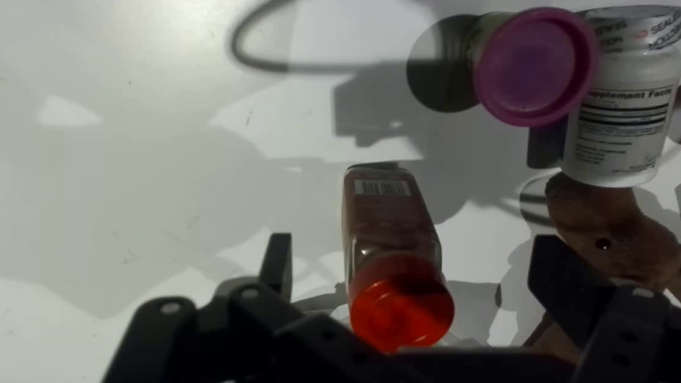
Please tell me the depth of pixel (675, 216) as seen from the camera. Use inches. Roughly is fine.
about 12 in
Depth estimate for pixel (627, 115), please. Use inches. Roughly is fine.
about 8 in
Identify the one closer to the camera: pixel (616, 279) or pixel (136, 233).
pixel (616, 279)
